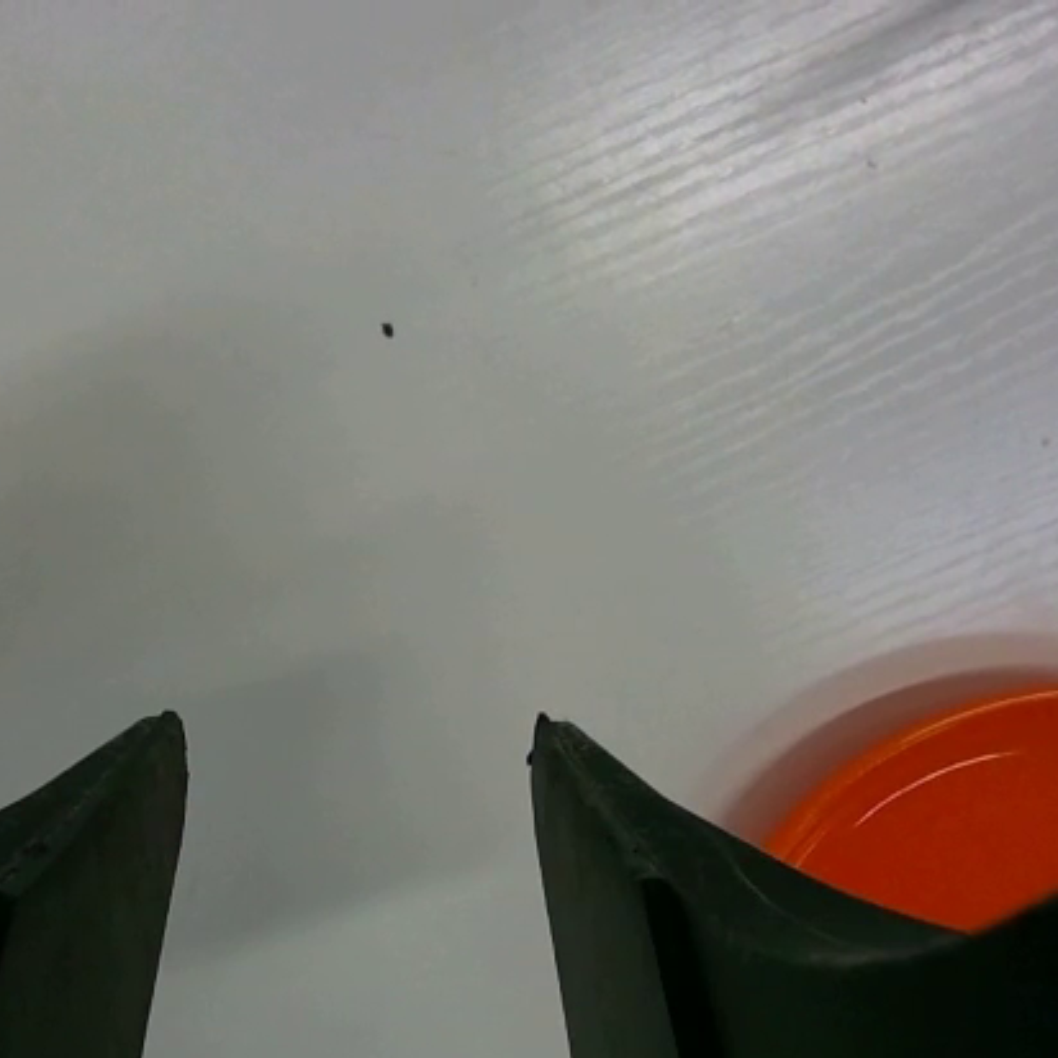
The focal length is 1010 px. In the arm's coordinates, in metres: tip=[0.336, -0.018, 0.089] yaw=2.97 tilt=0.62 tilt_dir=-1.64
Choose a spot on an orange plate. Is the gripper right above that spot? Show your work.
Orange plate: at (1020, 797)
Spot straight below the gripper: (394, 610)
Offset right in the image: about 0.145 m
Offset up in the image: about -0.044 m
Image right, in the arm's axes = (cos(yaw), sin(yaw)) = (cos(2.97), sin(2.97)) = (-0.985, 0.171)
Image up, in the arm's axes = (-sin(yaw), cos(yaw)) = (-0.171, -0.985)
Move = offset right * image right + offset up * image up = 0.145 * (-0.985, 0.171) + (-0.044) * (-0.171, -0.985) = (-0.135, 0.068) m
Target = tip + move = (0.336, -0.018) + (-0.135, 0.068) = (0.201, 0.050) m
Distance to move = sqrt((-0.135)^2 + 0.068^2) = 0.151 m
Lined up (within 0.02 m)? 0.151 >= 0.02, so no
